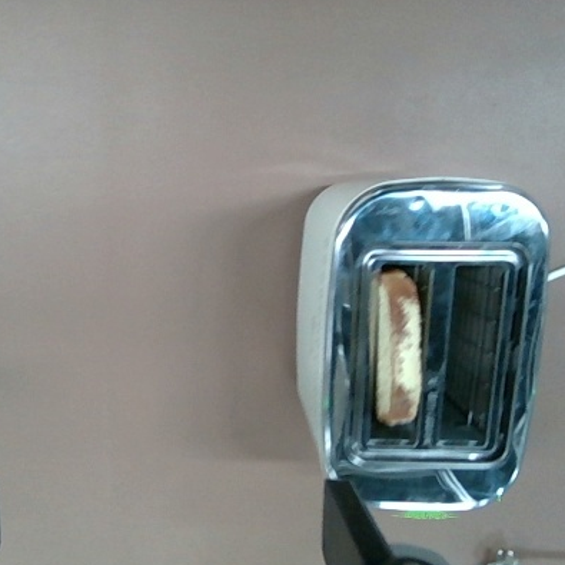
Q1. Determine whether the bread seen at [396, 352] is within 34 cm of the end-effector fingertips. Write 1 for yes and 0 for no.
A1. 1

